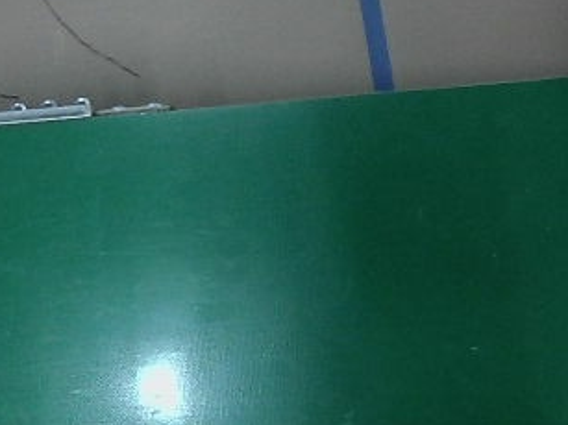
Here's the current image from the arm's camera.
1. Is the point at <348, 36> nearer to the camera than the point at <507, 335>, or the other way round?
The point at <507, 335>.
2. depth from camera for the point at <174, 211>
373 mm.
3. Depth estimate for the point at <376, 409>, please.
365 mm.
4. Give the depth of the point at <45, 276> relative to the camera.
374 mm.
5. I'm wondering how far the point at <45, 276> is from the point at <376, 409>.
155 mm.
6. Could you estimate how far the point at <400, 305> is from the camera?
367 mm.
7. From this vantage point, how far off is the point at <343, 376>?
366 mm.
